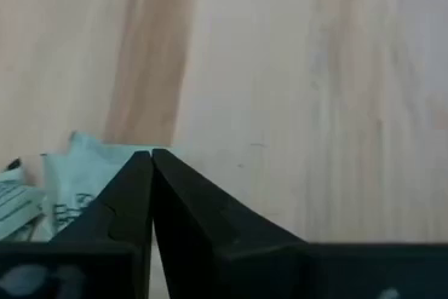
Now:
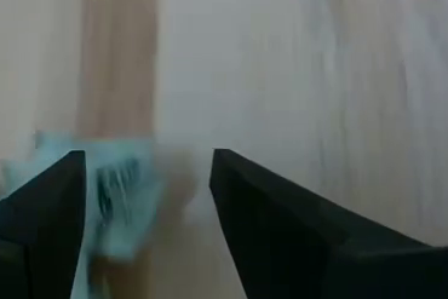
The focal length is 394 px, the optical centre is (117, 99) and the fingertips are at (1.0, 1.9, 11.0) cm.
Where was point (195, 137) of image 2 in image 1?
[207, 151]
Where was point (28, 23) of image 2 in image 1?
[72, 39]
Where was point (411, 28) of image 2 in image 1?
[390, 93]
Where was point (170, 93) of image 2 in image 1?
[189, 113]
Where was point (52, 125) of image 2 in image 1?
[83, 127]
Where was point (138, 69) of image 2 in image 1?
[165, 90]
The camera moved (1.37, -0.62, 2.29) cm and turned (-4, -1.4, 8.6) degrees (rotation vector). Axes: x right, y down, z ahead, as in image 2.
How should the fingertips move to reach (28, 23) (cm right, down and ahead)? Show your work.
Same point in image 1: (72, 39)
Lens distortion: small
Corrected for the turn = (72, 39) rotated by (4, 1.4, -8.6) degrees = (71, 18)
Shift in x = 71 − 28 = 43 px
Pixels from centre = 71 − 117 = -46 px
Depth = (focal length × move right − pixels from centre × move ahead) / shift = (394 × 1.37 − (-46) × 2.29) / 43 = (539.78 − (-105.34)) / 43 = 645.12 / 43 = 15.0 cm
Right of the camera = (x − centre x) × depth / focal length = (28 − 117) × 15.0 / 394 = -3.4 cm
Down from the camera = (y − centre y) × depth / focal length = (23 − 99) × 15.0 / 394 = -2.9 cm
Offset = (right, down, depth) − fingertips = (-3.4, -2.9, 15.0) − (1.0, 1.9, 11.0) = (-4.4, -4.8, 4.0) cm
Is that point where the fingertips would close? no
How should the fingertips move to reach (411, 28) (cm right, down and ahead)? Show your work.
Same point in image 1: (390, 93)
Lens distortion: small, but the shift is too small to rely on once the turn is undone
Depth ≈ 10.0 cm
Right of the camera = (x − centre x) × depth / focal length = (411 − 117) × 10.0 / 394 = 7.5 cm
Down from the camera = (y − centre y) × depth / focal length = (28 − 99) × 10.0 / 394 = -1.8 cm
Offset = (right, down, depth) − fingertips = (7.5, -1.8, 10.0) − (1.0, 1.9, 11.0) = (6.5, -3.7, -1.0) cm
Is that point where the fingertips would close? no
